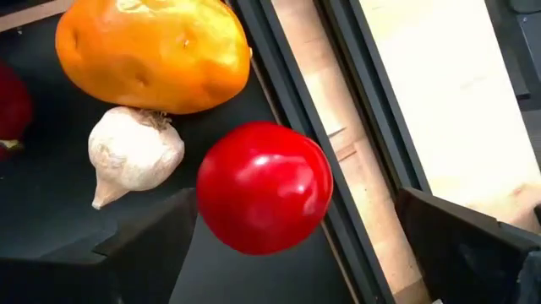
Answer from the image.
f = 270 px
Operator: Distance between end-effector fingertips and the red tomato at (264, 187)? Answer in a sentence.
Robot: Right now, the red tomato at (264, 187) is 0.9 inches from the gripper tips.
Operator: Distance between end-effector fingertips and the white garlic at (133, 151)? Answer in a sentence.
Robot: Right now, the white garlic at (133, 151) is 3.5 inches from the gripper tips.
